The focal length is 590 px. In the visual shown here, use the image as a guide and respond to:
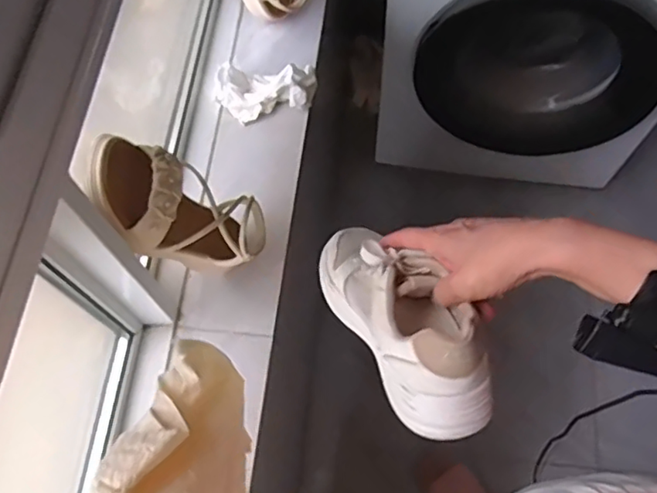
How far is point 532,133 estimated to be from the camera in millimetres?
1266

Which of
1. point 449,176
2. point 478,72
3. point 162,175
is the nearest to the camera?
point 162,175

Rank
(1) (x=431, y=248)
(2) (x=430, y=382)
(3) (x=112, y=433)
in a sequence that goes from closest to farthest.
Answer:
(2) (x=430, y=382) → (1) (x=431, y=248) → (3) (x=112, y=433)

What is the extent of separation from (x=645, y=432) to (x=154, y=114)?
3.746 feet

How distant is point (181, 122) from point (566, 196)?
0.99 meters

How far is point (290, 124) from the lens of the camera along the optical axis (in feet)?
2.84

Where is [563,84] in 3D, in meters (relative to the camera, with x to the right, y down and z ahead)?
(0.481, -0.331, 1.211)

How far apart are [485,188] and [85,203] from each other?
1.18 m

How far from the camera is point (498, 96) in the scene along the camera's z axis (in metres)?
1.23

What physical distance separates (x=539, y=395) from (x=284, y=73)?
0.93 m

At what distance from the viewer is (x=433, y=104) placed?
4.167 feet

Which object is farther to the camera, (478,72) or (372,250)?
(478,72)

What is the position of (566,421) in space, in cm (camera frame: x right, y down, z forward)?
(52.1, 38.4, 129.9)

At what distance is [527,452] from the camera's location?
52.79 inches

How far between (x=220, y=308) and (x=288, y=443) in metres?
0.73

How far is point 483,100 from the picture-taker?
4.058 feet

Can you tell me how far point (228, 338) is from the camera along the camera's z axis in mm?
741

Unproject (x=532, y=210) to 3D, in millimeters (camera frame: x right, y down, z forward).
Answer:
(510, -90, 1477)

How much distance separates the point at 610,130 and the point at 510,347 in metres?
0.51

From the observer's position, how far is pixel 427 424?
17.99 inches

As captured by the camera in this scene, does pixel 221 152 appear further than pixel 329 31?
No

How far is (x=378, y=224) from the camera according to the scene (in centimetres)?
154.1

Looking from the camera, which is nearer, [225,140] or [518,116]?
[225,140]
